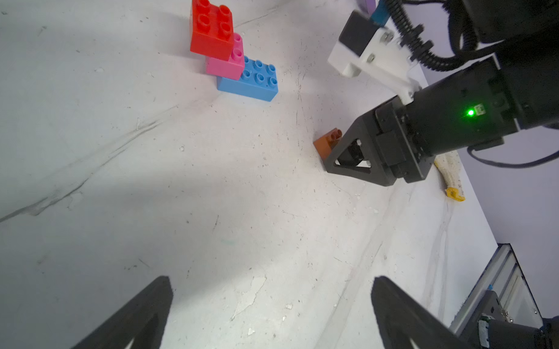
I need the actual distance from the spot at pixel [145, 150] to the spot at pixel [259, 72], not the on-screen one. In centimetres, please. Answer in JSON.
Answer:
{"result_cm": 13.2}
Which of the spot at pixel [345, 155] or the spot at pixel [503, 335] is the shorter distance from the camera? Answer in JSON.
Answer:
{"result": "spot at pixel [345, 155]"}
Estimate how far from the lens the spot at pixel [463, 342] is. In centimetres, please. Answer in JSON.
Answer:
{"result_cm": 6.2}
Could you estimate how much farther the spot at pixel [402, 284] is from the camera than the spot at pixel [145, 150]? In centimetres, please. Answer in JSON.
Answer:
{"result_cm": 11.9}
